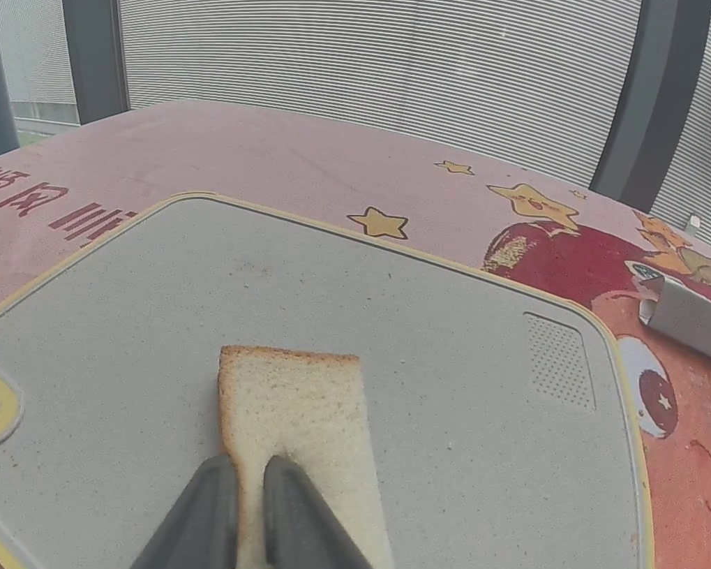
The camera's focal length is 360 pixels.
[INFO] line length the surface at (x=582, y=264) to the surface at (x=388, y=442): 20 cm
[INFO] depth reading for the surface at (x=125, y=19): 86 cm
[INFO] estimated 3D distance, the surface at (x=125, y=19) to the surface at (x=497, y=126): 117 cm
